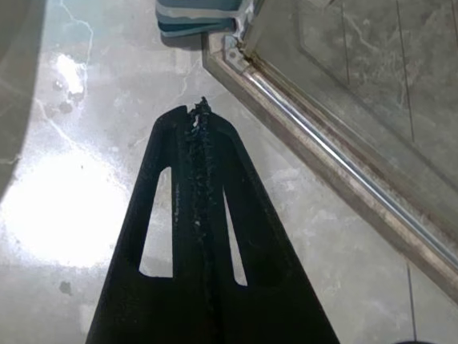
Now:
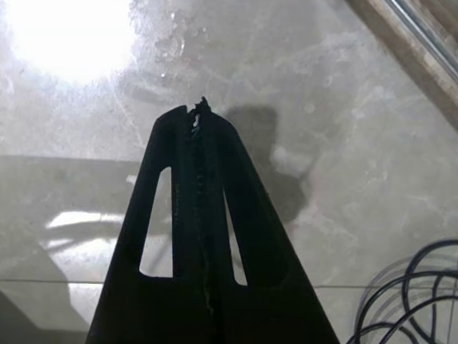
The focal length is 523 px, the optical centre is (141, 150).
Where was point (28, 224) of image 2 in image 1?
[34, 333]
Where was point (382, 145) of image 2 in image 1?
[332, 258]
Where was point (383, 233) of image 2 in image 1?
[345, 337]
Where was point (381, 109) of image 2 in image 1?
[327, 228]
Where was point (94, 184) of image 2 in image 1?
[93, 294]
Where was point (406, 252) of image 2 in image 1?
out of view
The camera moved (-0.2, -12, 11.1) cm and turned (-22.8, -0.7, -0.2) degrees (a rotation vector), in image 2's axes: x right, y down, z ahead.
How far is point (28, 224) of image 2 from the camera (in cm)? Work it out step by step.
Match in image 1: (34, 333)
Lens distortion: small
Corrected for the turn = (34, 333) rotated by (22.8, 0.7, 0.2) degrees = (46, 117)
Disparity in y = 117 - 224 = -107 px
Pixels from centre = 117 - 150 = -33 px
Depth = (focal length * move down - pixels from centre * move ahead) / disparity = (523 * (-12) - (-33) * 11.1) / (-107) = (-6276 - (-366.3)) / (-107) = -5909.7 / (-107) = 55.2 cm
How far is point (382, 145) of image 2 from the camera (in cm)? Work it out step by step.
Match in image 1: (332, 258)
Lens distortion: small
Corrected for the turn = (332, 258) rotated by (22.8, 0.7, 0.2) degrees = (339, 48)
Disparity in y = 48 - 145 = -97 px
Pixels from centre = 48 - 150 = -102 px
Depth = (focal length * move down - pixels from centre * move ahead) / disparity = (523 * (-12) - (-102) * 11.1) / (-97) = (-6276 - (-1132.2)) / (-97) = -5143.8 / (-97) = 53.0 cm
